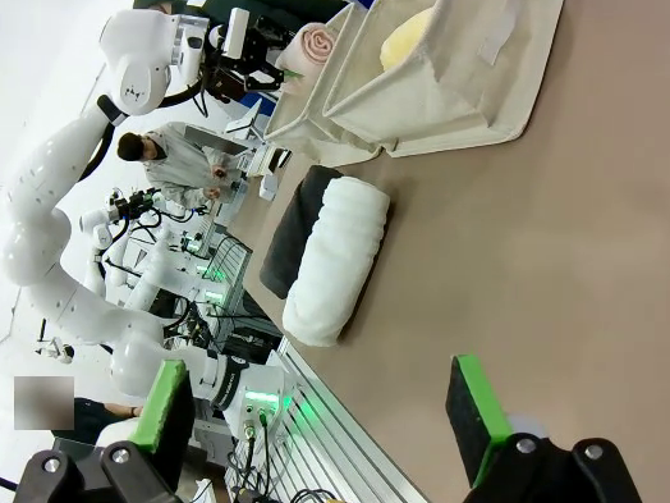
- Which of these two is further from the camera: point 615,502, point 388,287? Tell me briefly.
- That would be point 388,287.
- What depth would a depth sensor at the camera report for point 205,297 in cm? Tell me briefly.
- 204.5 centimeters or so.
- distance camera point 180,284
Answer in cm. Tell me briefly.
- Roughly 204.5 centimeters.
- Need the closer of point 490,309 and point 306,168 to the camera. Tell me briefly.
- Closer: point 490,309
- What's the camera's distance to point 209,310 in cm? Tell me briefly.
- Estimated at 206.5 centimeters.
